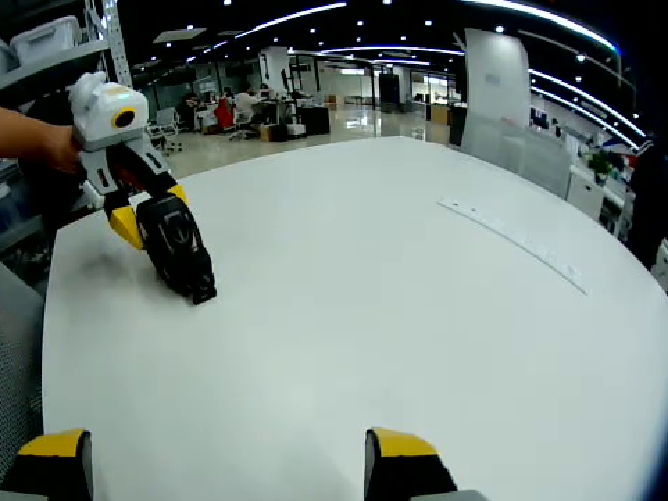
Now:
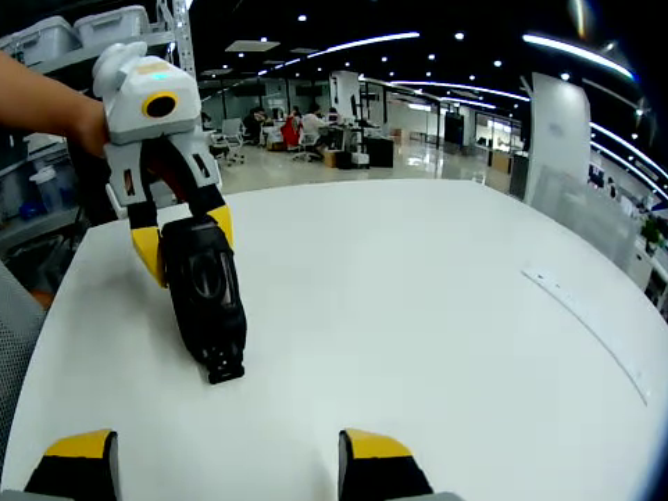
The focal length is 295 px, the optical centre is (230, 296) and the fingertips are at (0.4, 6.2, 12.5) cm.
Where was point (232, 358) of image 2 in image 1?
[206, 284]
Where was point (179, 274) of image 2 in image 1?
[158, 231]
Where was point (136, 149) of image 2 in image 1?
[103, 154]
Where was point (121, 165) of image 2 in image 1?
[94, 166]
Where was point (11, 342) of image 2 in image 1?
[21, 324]
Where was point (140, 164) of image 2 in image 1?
[108, 164]
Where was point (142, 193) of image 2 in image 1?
[114, 184]
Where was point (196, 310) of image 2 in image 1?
[172, 257]
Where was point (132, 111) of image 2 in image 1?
[104, 124]
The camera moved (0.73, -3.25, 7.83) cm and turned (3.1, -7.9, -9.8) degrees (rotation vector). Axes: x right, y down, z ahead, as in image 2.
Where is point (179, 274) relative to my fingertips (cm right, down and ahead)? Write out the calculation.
Match in image 1: (158, 231)
Lens distortion: too large to triangulate
Estimated depth ~ 18.9 cm
Right of the camera = (x - centre x) * depth / focal length = (179 - 230) * 18.9 / 295 = -3.3 cm
Down from the camera = (y - centre y) * depth / focal length = (274 - 296) * 18.9 / 295 = -1.4 cm
From the fingertips = (right, down, depth) - fingertips = (-3.3, -1.4, 18.9) - (0.4, 6.2, 12.5) = (-3.7, -7.6, 6.4) cm
Between the fingers? no
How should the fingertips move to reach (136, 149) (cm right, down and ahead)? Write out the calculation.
Match in image 1: (103, 154)
Lens distortion: too large to triangulate
Estimated depth ~ 21.7 cm
Right of the camera ~ -7.9 cm
Down from the camera ~ -12.4 cm
From the fingertips = (right, down, depth) - fingertips = (-7.9, -12.4, 21.7) - (0.4, 6.2, 12.5) = (-8.3, -18.6, 9.2) cm
Between the fingers? no
